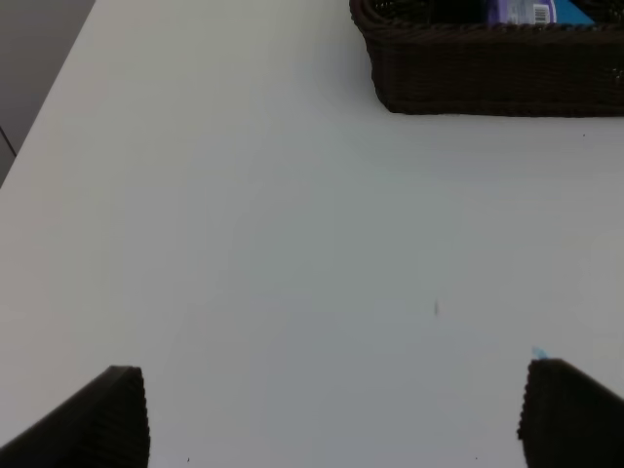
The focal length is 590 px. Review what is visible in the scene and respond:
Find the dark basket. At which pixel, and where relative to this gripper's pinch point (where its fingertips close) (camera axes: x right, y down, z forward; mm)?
(487, 73), offset (133, -160, 352)

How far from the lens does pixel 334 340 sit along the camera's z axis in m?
0.40

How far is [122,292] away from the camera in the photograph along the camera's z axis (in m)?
0.43

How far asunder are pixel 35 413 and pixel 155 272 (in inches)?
4.76

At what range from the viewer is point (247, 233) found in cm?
45.6

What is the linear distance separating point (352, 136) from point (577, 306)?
228 mm

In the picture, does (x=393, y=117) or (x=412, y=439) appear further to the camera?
(x=393, y=117)

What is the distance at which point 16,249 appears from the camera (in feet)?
1.45

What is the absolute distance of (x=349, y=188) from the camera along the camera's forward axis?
1.573ft

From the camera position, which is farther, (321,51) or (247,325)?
(321,51)

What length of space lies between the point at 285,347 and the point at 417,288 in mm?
103

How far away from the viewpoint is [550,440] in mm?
109

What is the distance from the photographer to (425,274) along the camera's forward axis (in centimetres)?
42.8

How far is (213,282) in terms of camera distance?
0.43 metres

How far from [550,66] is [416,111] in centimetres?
11.0

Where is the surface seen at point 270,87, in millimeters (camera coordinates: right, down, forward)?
(-44, -141, 558)

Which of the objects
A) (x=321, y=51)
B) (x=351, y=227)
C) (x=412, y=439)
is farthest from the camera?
(x=321, y=51)

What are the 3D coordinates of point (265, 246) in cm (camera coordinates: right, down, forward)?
(-3.9, 0.7, 44.8)
